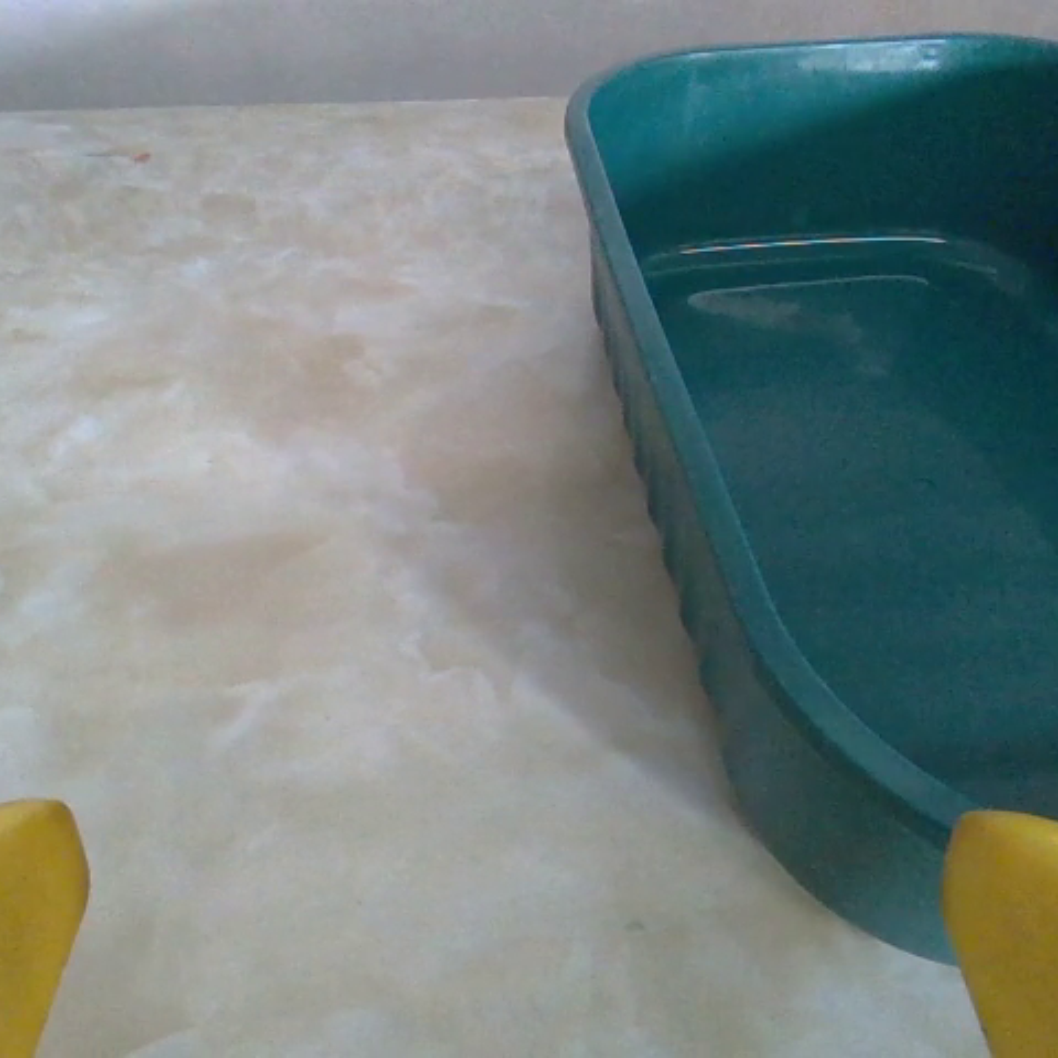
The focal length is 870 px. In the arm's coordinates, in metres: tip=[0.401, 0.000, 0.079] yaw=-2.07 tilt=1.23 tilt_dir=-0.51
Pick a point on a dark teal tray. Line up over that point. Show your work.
Dark teal tray: pixel (909, 276)
Going straight down, the gripper lands at: (496, 1024)
Gap right in the picture: about 0.129 m
Gap up in the picture: about 0.216 m
Picture right, in the arm's axes = (cos(yaw), sin(yaw)) = (cos(-2.07), sin(-2.07)) = (-0.479, -0.878)
Picture up, in the arm's axes = (-sin(yaw), cos(yaw)) = (0.878, -0.479)
Move = gap right * picture right + gap up * picture up = 0.129 * (-0.479, -0.878) + 0.216 * (0.878, -0.479) = (0.128, -0.217) m
Target = tip + move = (0.401, 0.000) + (0.128, -0.217) = (0.529, -0.217) m
Distance to move = sqrt(0.128^2 + (-0.217)^2) = 0.252 m
Lined up before moving (within 0.02 m)? 0.252 >= 0.02, so no
